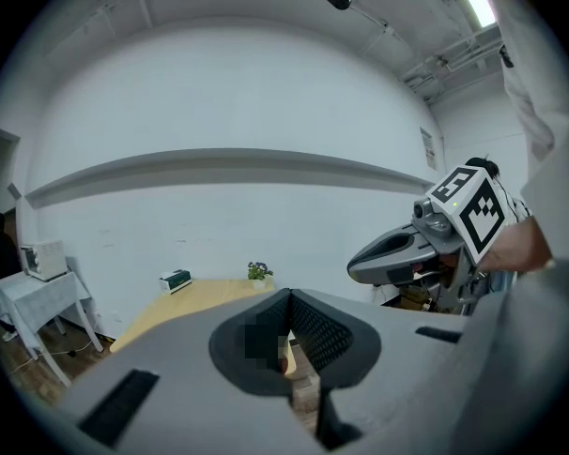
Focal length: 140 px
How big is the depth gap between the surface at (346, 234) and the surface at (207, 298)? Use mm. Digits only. 452
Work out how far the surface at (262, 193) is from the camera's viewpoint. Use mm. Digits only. 849
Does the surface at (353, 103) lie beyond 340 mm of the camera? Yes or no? Yes.
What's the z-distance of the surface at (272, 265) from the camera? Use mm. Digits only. 901
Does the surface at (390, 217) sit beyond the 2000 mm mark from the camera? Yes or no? No.
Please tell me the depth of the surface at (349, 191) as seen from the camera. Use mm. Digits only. 1023
